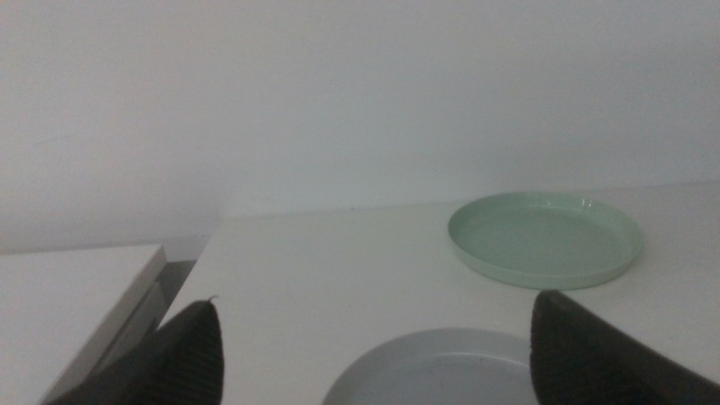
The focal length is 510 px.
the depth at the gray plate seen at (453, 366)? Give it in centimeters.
36.5 centimeters from the camera.
